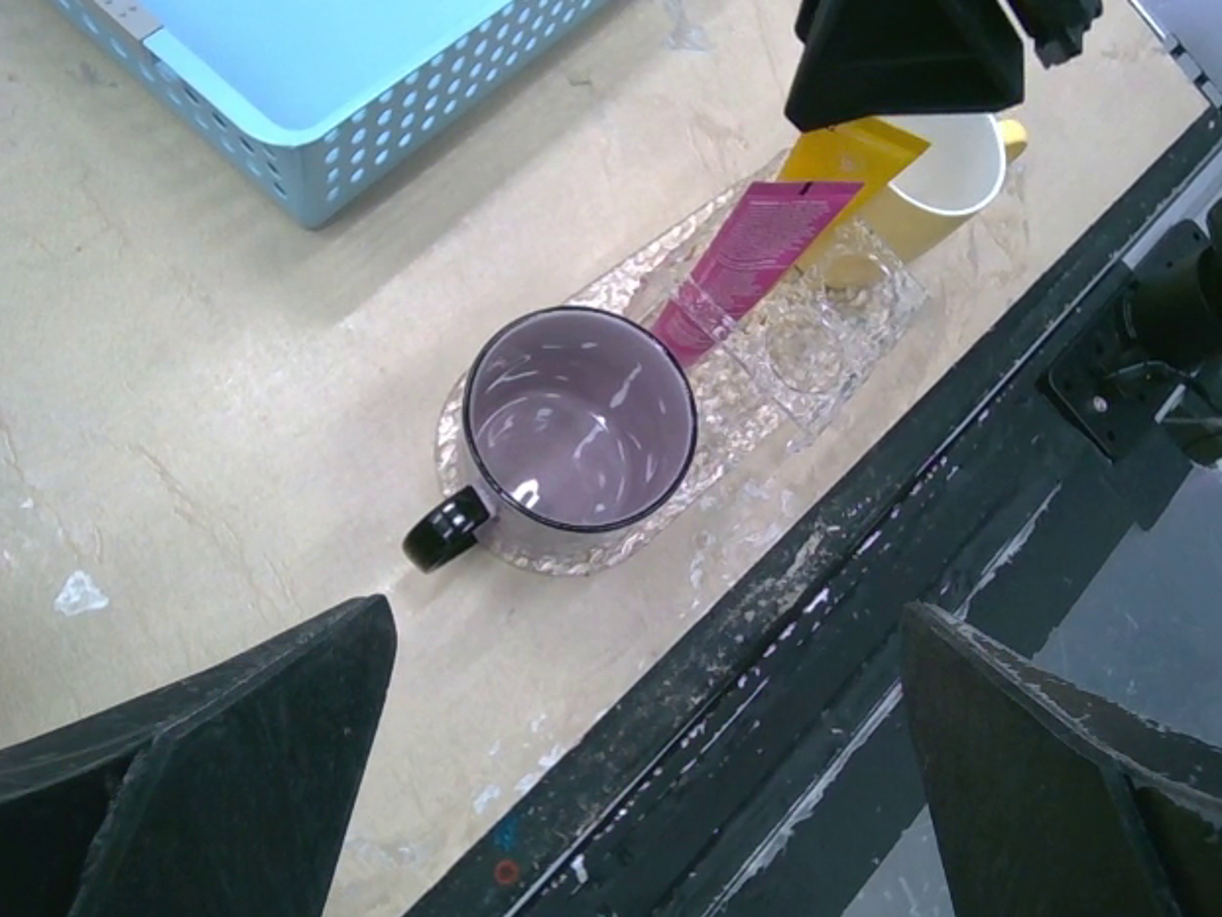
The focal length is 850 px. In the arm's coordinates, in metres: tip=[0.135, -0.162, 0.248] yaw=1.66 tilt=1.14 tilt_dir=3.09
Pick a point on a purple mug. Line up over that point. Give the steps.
Purple mug: at (579, 412)
Going straight down, the gripper lands at: (493, 677)
Error right in the image ≈ 0.028 m
Error up in the image ≈ 0.119 m
Image right, in the arm's axes = (cos(yaw), sin(yaw)) = (cos(1.66), sin(1.66)) = (-0.089, 0.996)
Image up, in the arm's axes = (-sin(yaw), cos(yaw)) = (-0.996, -0.089)
Move = error right · image right + error up · image up = 0.028 · (-0.089, 0.996) + 0.119 · (-0.996, -0.089) = (-0.121, 0.017) m
New position = tip + move = (0.135, -0.162) + (-0.121, 0.017) = (0.014, -0.145) m
Distance to move = √((-0.121)² + 0.017²) = 0.122 m
Already lined up (within 0.02 m)? 0.122 ≥ 0.02, so no
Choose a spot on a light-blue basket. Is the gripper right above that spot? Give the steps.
Light-blue basket: at (317, 83)
Going straight down, the gripper lands at: (493, 677)
Error right in the image ≈ -0.105 m
Error up in the image ≈ 0.276 m
Image right, in the arm's axes = (cos(yaw), sin(yaw)) = (cos(1.66), sin(1.66)) = (-0.089, 0.996)
Image up, in the arm's axes = (-sin(yaw), cos(yaw)) = (-0.996, -0.089)
Move = error right · image right + error up · image up = -0.105 · (-0.089, 0.996) + 0.276 · (-0.996, -0.089) = (-0.266, -0.129) m
New position = tip + move = (0.135, -0.162) + (-0.266, -0.129) = (-0.131, -0.291) m
Distance to move = √((-0.266)² + (-0.129)²) = 0.296 m
Lined up (within 0.02 m)? 0.296 ≥ 0.02, so no
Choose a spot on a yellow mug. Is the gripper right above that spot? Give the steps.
Yellow mug: at (949, 182)
Going straight down, the gripper lands at: (493, 677)
Error right in the image ≈ 0.194 m
Error up in the image ≈ 0.238 m
Image right, in the arm's axes = (cos(yaw), sin(yaw)) = (cos(1.66), sin(1.66)) = (-0.089, 0.996)
Image up, in the arm's axes = (-sin(yaw), cos(yaw)) = (-0.996, -0.089)
Move = error right · image right + error up · image up = 0.194 · (-0.089, 0.996) + 0.238 · (-0.996, -0.089) = (-0.254, 0.172) m
New position = tip + move = (0.135, -0.162) + (-0.254, 0.172) = (-0.119, 0.010) m
Distance to move = √((-0.254)² + 0.172²) = 0.307 m
Lined up (within 0.02 m)? 0.307 ≥ 0.02, so no
